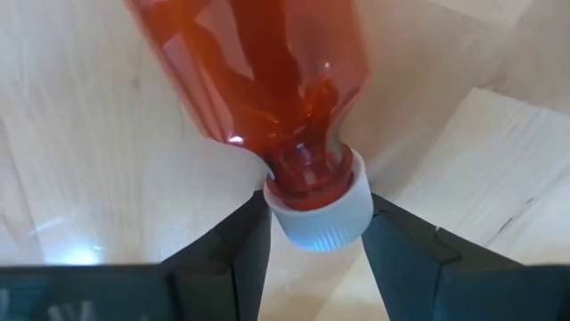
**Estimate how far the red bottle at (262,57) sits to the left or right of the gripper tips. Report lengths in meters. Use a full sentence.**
The left/right gap between the gripper fingers and the red bottle at (262,57) measures 0.015 m left.

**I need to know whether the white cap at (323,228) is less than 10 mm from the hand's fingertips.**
No.

